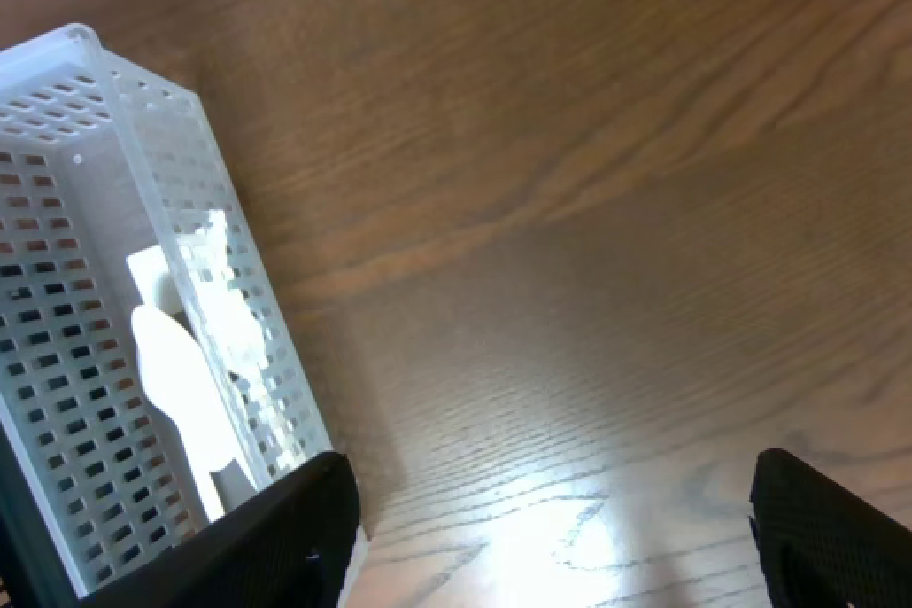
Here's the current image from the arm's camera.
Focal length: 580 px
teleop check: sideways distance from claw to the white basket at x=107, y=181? Left 11.2 inches.
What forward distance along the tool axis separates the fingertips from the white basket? ~11.3 inches.
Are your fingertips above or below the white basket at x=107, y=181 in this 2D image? Below.
